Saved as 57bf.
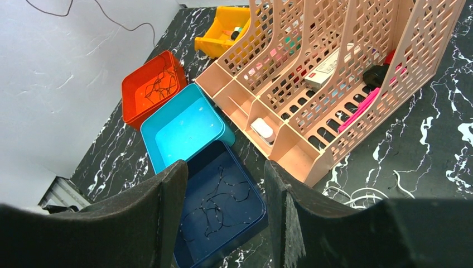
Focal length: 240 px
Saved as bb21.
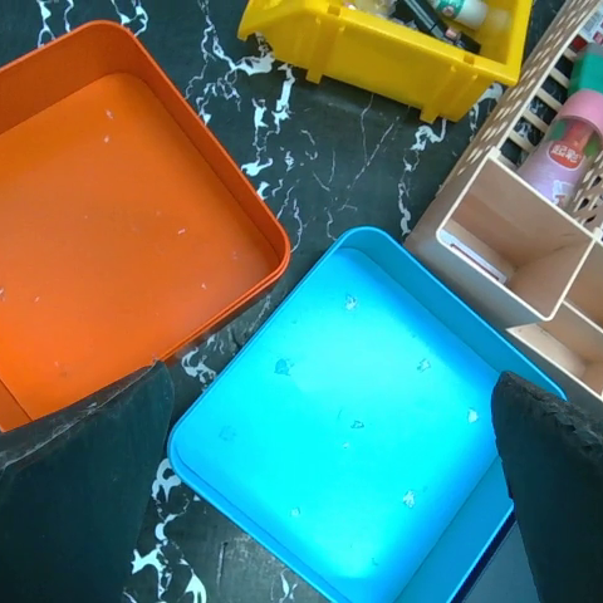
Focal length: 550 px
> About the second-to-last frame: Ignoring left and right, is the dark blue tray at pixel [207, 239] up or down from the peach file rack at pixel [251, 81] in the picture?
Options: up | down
down
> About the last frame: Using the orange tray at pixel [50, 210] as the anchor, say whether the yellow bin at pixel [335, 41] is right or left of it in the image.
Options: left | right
right
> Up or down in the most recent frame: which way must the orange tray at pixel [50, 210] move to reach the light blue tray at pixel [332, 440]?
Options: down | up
down
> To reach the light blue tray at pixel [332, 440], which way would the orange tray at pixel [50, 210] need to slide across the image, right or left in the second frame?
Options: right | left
right
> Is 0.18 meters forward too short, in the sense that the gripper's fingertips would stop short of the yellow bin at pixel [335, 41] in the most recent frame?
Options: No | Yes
Yes
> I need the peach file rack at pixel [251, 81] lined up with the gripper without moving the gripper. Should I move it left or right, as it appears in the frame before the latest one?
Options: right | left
left
